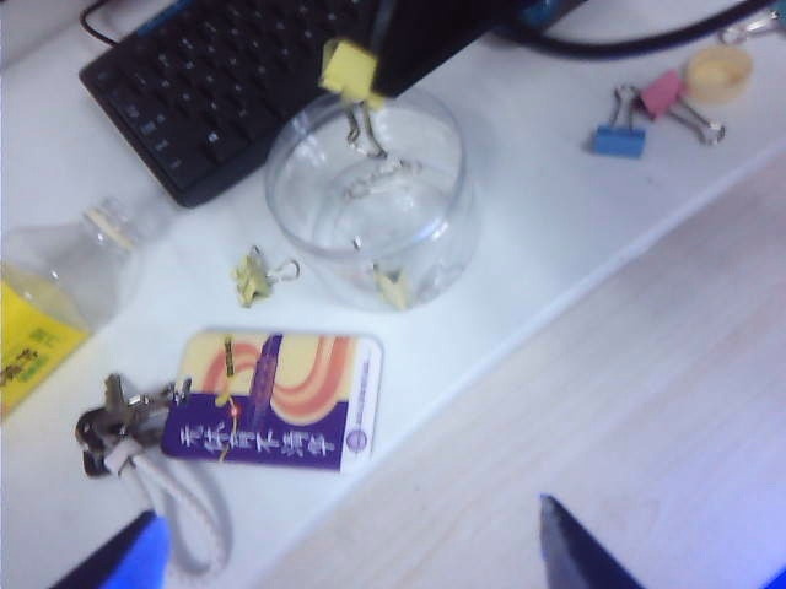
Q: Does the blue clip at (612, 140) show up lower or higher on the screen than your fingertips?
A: Higher.
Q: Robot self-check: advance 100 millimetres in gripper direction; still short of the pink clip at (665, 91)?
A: Yes.
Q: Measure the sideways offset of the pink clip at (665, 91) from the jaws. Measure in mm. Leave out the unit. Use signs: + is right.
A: +151
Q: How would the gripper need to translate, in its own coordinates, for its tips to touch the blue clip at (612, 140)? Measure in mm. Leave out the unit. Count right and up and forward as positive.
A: +121, +6, +245
